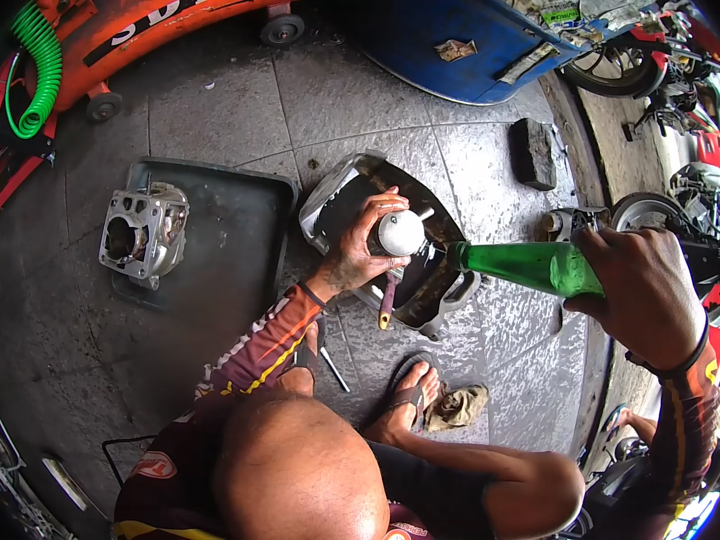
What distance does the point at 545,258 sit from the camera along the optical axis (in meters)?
0.19

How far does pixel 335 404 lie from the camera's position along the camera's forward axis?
0.53 meters

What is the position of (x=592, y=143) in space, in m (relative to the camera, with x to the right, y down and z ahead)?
(0.901, -0.489, 0.703)

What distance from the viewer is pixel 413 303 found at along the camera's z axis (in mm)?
523

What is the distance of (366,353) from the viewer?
0.54 metres

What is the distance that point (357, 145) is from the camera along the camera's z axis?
0.50 metres

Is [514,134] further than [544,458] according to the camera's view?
Yes

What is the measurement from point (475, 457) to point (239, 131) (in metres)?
0.66

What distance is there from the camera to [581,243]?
16.5cm

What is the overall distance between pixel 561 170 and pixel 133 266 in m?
1.01

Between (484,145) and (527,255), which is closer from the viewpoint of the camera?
(527,255)

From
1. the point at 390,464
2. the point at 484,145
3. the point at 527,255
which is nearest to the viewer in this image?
the point at 527,255

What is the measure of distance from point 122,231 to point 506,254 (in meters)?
0.55

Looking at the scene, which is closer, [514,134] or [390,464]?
[390,464]

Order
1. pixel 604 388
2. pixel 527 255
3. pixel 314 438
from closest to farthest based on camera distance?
pixel 314 438, pixel 527 255, pixel 604 388

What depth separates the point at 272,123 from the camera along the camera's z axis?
1.516ft

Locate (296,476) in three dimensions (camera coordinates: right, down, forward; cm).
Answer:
(-2.9, 9.4, 9.8)

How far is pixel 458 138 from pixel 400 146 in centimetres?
14.5

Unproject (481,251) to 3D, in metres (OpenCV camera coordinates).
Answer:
(0.121, -0.019, 0.257)

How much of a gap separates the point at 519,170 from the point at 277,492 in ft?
2.35

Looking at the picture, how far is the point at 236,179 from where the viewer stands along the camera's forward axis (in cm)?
45.1

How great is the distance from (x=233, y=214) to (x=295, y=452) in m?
0.44

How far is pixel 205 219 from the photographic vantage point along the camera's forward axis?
0.45 meters
